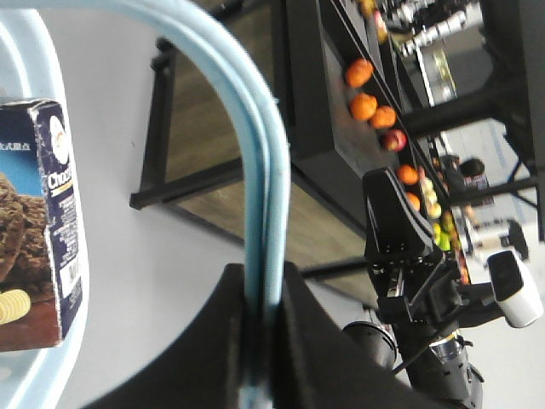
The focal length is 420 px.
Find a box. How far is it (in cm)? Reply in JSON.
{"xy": [40, 281], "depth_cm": 20.9}
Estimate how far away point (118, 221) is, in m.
1.35
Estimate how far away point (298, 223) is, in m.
1.42
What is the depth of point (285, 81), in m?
1.29
